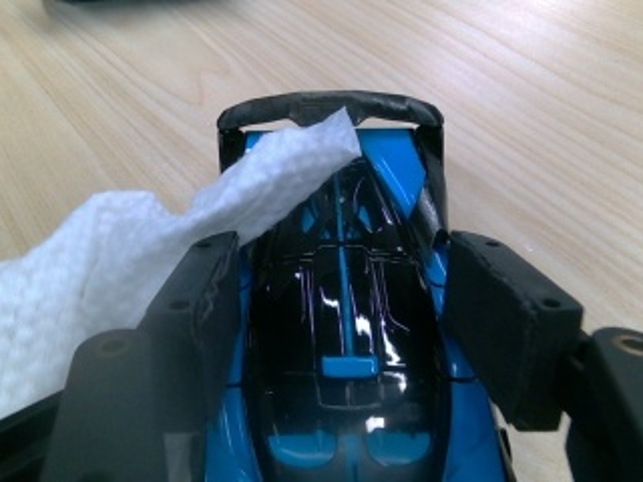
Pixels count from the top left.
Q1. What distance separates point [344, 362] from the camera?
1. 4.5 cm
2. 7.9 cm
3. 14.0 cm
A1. 2

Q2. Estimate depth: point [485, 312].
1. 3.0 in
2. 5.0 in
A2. 1

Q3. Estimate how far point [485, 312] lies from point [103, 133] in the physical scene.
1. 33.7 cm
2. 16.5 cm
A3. 2

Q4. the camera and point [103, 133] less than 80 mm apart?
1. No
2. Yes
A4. 1

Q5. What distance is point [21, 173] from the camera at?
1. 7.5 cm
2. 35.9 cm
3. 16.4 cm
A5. 3

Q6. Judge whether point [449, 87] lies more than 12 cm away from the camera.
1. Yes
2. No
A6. 1

